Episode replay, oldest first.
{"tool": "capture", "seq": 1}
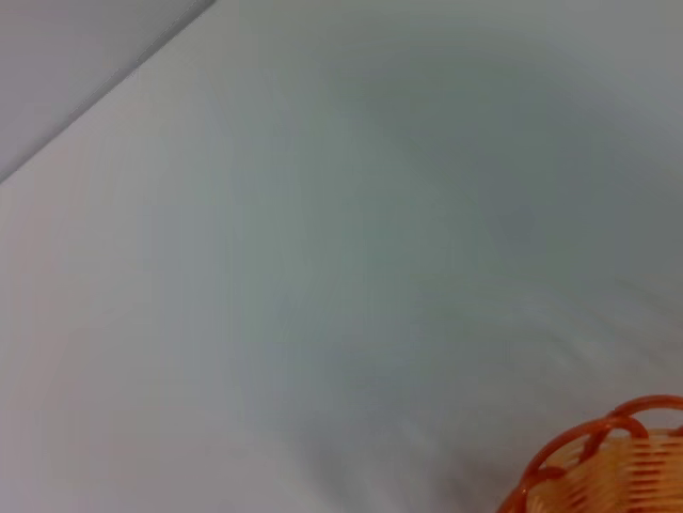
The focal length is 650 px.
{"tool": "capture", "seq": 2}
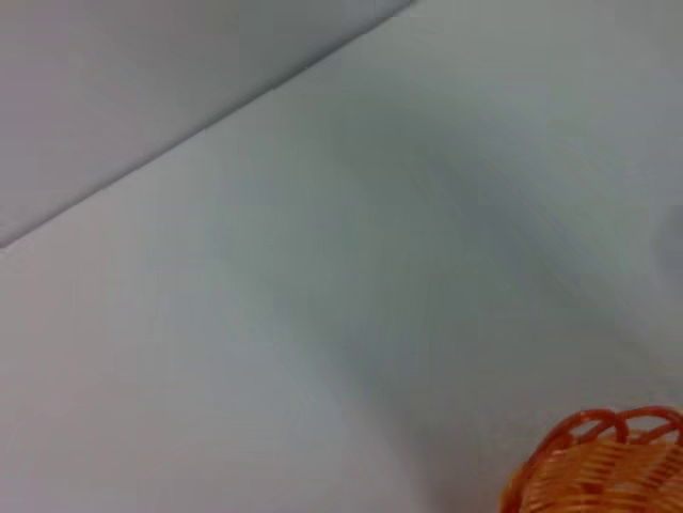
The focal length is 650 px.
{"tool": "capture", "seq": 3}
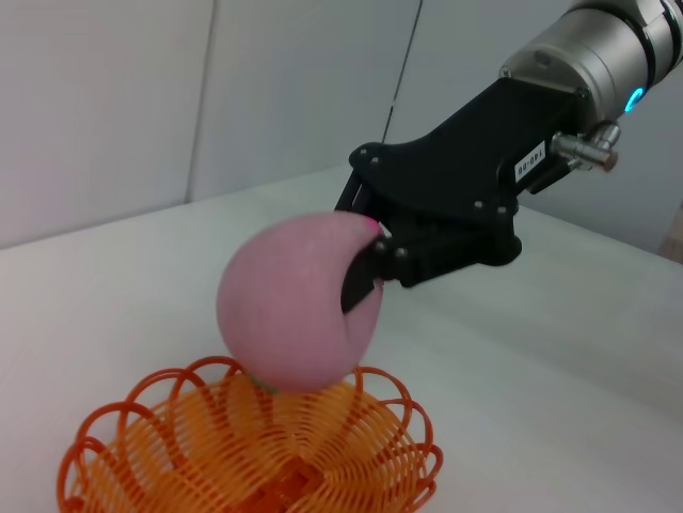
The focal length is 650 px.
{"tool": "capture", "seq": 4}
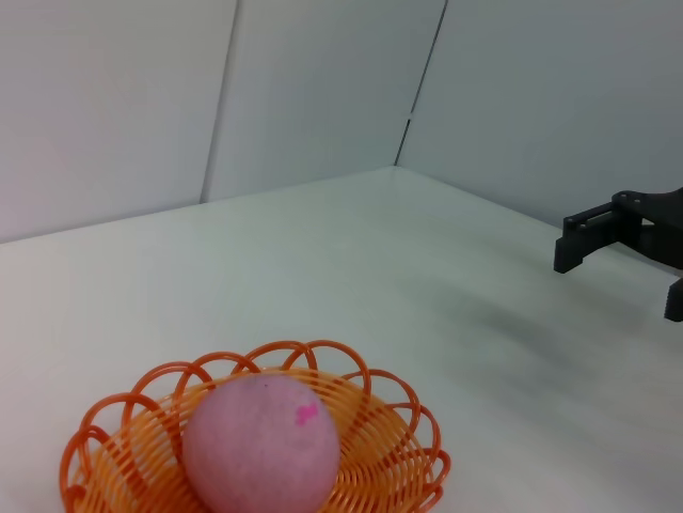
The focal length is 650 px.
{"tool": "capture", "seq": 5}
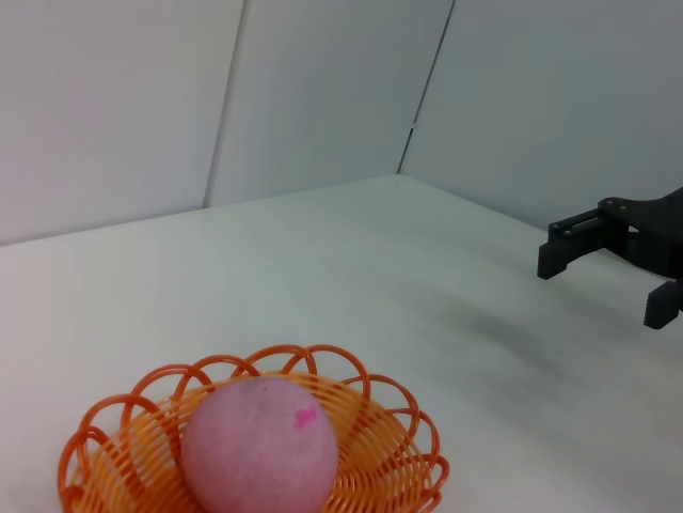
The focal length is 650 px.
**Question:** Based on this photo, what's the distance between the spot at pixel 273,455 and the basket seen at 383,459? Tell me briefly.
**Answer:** Roughly 8.2 centimetres.

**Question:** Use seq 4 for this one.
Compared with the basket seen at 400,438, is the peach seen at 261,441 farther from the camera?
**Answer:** No.

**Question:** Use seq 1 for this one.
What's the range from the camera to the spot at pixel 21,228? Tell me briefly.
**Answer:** 26.9 centimetres or so.

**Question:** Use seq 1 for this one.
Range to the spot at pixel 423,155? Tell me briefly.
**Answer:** Somewhere near 26.9 centimetres.

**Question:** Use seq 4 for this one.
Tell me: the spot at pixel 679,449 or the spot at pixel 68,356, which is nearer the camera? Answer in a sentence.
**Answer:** It's the spot at pixel 68,356.

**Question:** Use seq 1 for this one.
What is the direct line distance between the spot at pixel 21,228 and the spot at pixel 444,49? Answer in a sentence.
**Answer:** My estimate is 19.5 centimetres.

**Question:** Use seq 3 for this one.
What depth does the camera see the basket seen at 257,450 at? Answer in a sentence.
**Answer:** The depth is 30.4 centimetres.

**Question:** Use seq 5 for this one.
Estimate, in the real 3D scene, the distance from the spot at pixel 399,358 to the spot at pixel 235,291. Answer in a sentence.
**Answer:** That's roughly 12.6 centimetres.

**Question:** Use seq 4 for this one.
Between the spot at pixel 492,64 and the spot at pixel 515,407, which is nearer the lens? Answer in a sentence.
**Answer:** The spot at pixel 515,407 is the nearer one.

